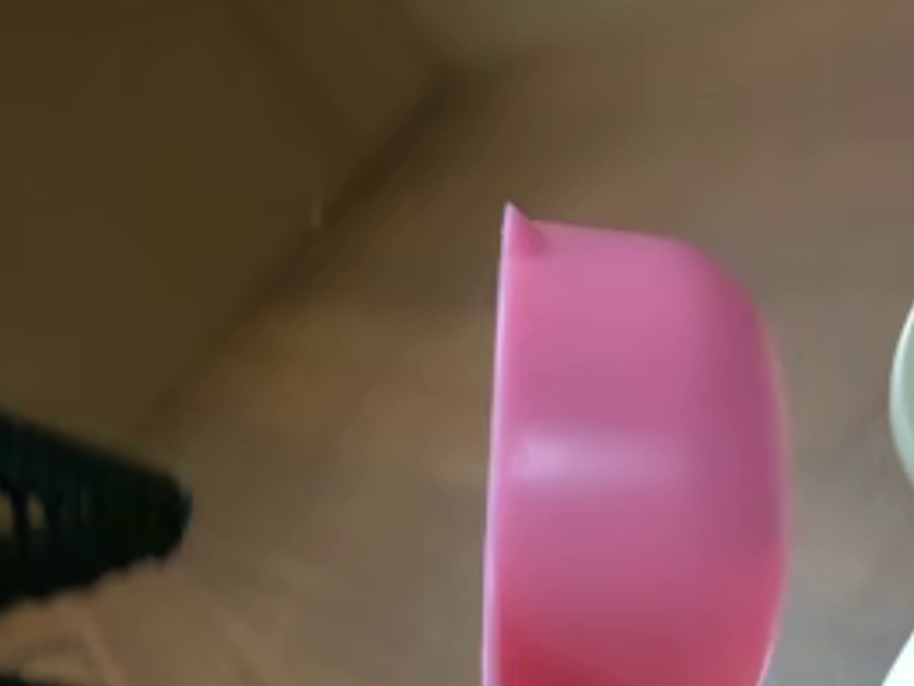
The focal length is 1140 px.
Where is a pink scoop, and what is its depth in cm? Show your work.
Position in the image: (635, 544)
Endpoints: (488, 493), (782, 506)
Span in pixels = √((782 - 488)² + (506 - 493)²) = 294 px
True span ≈ 2.8 cm
Distance from the camera = focal length × true span / span in pixels = 1140 × 2.8 / 294 = 10.9 cm
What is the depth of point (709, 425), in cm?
11.0
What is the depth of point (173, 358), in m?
0.890
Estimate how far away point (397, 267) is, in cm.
79.1
